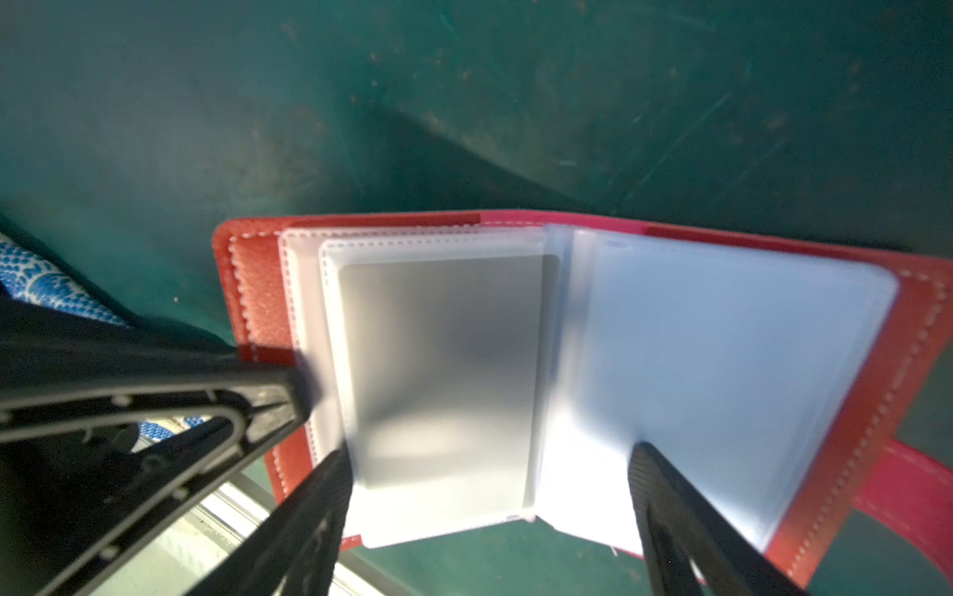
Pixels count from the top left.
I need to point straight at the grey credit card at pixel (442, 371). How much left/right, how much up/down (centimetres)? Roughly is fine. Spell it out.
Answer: left by one centimetre and up by three centimetres
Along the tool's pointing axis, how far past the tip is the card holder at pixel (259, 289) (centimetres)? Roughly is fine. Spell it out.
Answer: one centimetre
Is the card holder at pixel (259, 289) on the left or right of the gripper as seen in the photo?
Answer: left
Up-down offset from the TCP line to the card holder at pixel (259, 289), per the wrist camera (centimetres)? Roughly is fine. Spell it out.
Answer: up by five centimetres
